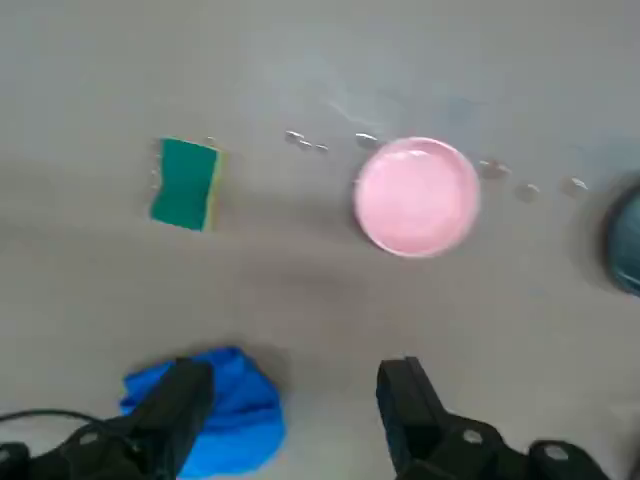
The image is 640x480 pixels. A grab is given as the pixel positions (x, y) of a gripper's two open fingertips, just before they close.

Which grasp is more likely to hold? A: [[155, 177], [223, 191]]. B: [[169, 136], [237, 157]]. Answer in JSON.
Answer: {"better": "A", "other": "finger_hits_object"}

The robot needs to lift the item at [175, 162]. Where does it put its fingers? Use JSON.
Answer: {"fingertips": [[156, 178], [223, 192]]}

